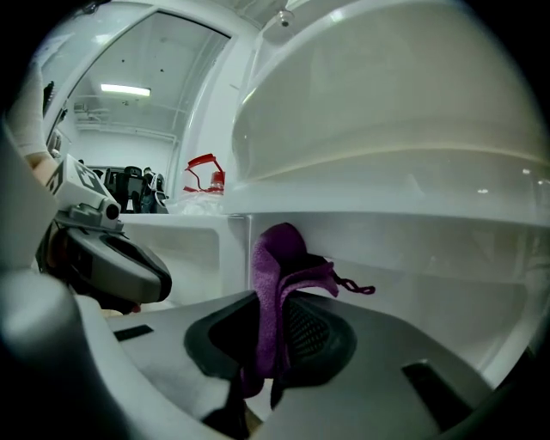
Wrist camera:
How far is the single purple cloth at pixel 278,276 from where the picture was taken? 94 millimeters
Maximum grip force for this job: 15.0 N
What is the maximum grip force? The maximum grip force is 15.0 N.
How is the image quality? The view is fisheye-distorted with dark corners and a slightly soft focus.
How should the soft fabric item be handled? Grip firmly, avoid snagging its loop
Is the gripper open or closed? Closed on something
